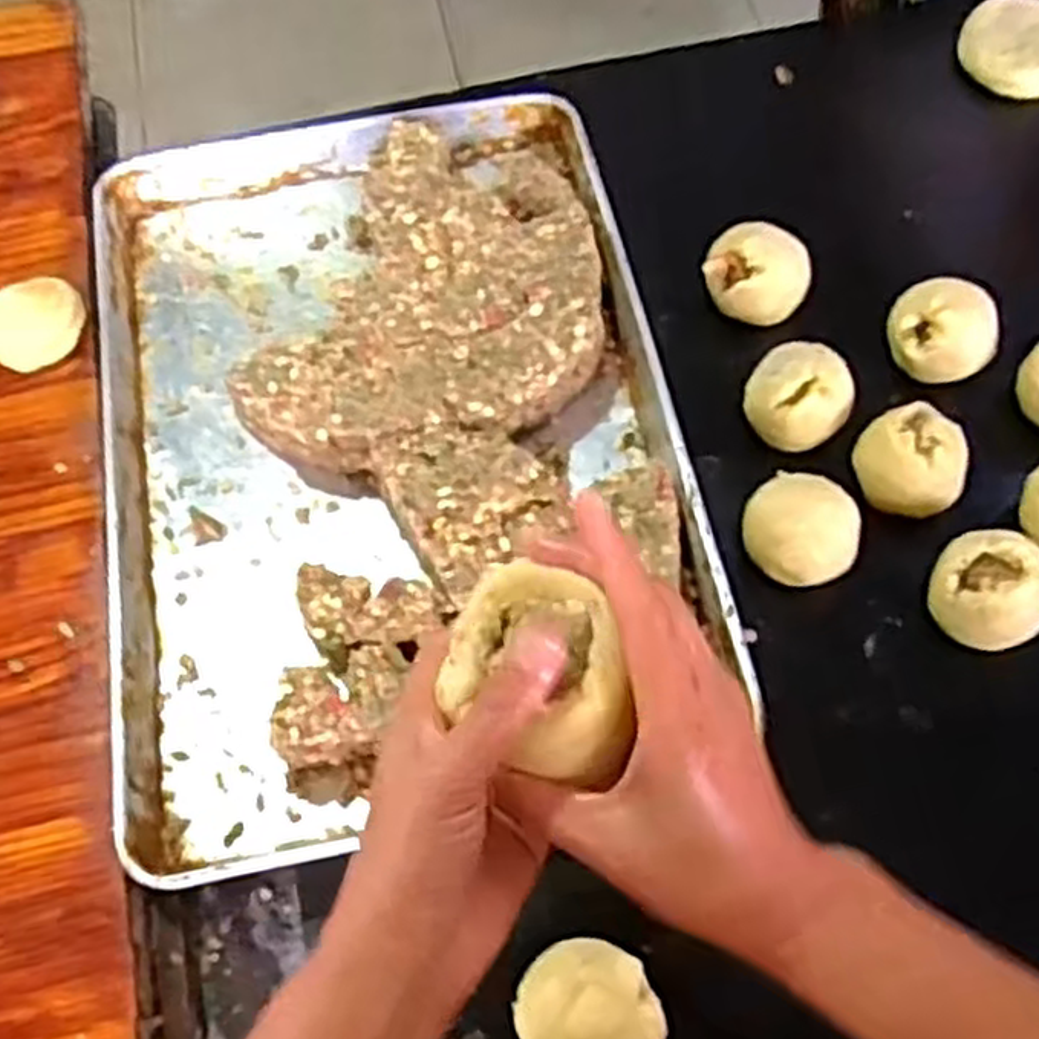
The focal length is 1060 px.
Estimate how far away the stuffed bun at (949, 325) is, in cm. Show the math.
Endpoints: (886, 331), (1000, 331)
Physical size ~ 8.5 cm
Apparent size = 1000 - 886 = 114 px
Depth = focal length * physical size / apparent size = 1060 * 8.5 / 114 = 79.0 cm
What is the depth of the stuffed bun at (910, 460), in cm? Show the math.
Endpoints: (850, 460), (969, 460)
Physical size ~ 8.3 cm
Apparent size = 969 - 850 = 119 px
Depth = focal length * physical size / apparent size = 1060 * 8.3 / 119 = 73.9 cm
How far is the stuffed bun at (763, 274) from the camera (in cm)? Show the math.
Endpoints: (702, 274), (812, 274)
Physical size ~ 8.5 cm
Apparent size = 812 - 702 = 110 px
Depth = focal length * physical size / apparent size = 1060 * 8.5 / 110 = 81.9 cm
